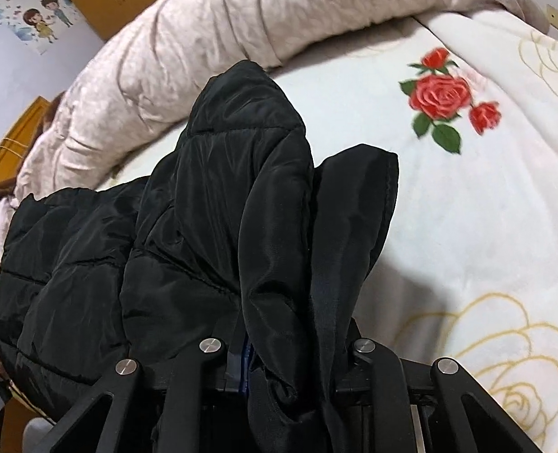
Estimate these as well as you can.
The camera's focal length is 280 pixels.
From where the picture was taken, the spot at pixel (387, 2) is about 11.9in away.
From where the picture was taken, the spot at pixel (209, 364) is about 2.8in away.
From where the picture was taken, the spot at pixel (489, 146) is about 8.1in away.
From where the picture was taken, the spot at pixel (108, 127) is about 20.9in away.
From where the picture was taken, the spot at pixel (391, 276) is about 8.2in away.
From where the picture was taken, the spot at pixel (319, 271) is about 3.1in away.
